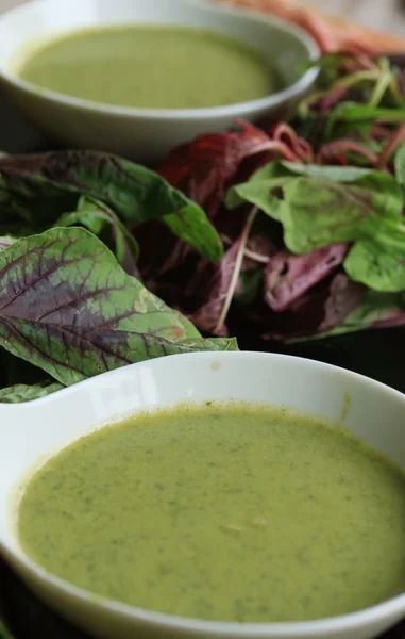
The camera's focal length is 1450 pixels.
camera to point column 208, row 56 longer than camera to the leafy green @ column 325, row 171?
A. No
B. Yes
B
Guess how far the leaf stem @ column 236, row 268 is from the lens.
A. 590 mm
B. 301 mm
A
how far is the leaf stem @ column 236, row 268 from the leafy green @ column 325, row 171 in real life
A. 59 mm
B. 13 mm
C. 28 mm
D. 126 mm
A
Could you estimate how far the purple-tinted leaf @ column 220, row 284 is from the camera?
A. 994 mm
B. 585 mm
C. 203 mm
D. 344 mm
B
